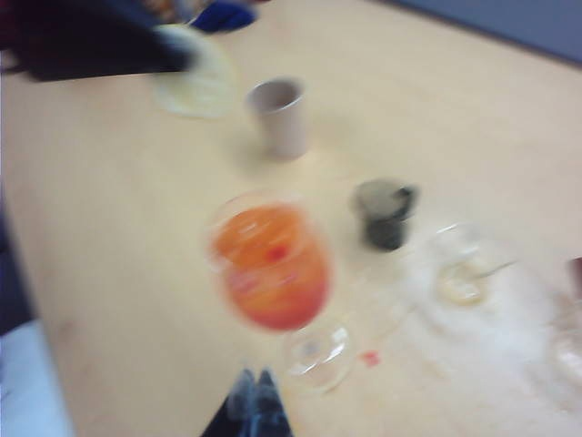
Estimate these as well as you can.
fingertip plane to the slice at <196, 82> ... 0.155 m
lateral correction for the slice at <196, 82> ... 0.045 m to the left
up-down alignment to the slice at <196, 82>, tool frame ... 0.029 m up
